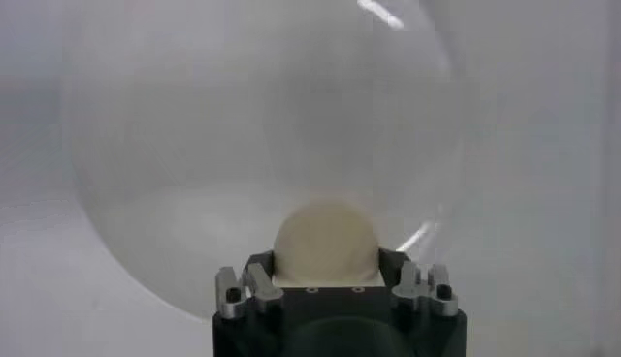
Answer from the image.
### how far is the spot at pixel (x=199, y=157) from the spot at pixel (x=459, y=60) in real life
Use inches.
9.5 inches

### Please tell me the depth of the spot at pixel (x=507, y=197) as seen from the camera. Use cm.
30.7 centimetres

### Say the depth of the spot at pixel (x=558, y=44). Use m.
0.297 metres

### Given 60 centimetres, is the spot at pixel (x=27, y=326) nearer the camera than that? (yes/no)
yes

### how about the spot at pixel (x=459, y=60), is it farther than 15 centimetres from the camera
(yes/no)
yes

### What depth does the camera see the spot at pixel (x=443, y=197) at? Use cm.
28.7 centimetres

